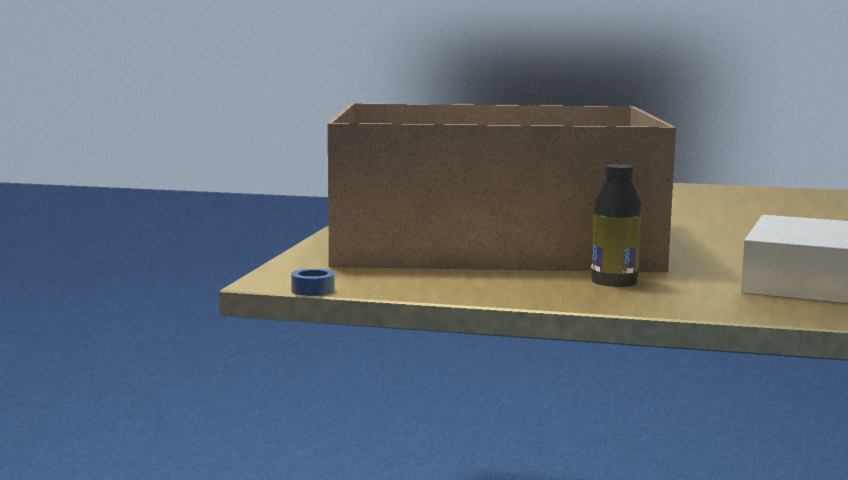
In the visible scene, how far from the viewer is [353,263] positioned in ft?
4.266

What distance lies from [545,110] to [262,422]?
1460mm

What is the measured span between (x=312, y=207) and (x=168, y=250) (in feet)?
4.009

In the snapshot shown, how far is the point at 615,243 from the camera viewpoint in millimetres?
1209

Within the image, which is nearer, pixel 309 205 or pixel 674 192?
pixel 674 192

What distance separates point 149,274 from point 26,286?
45.5 cm

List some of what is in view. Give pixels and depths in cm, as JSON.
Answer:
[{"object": "bottle", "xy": [616, 229], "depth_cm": 120.6}]

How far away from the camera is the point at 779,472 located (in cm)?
246.2

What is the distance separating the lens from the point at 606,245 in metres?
1.214

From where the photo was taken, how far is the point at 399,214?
4.223 ft

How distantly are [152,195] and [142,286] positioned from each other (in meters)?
2.149

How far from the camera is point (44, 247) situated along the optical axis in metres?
4.753

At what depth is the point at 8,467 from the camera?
2450 millimetres

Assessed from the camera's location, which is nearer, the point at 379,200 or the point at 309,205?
the point at 379,200

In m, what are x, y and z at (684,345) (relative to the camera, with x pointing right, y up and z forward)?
(0.258, -0.105, 1.090)

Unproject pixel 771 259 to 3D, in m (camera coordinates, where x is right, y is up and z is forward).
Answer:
(0.372, -0.021, 1.177)

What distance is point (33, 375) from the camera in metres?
3.073

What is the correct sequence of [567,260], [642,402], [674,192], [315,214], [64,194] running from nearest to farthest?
[567,260] → [674,192] → [642,402] → [315,214] → [64,194]
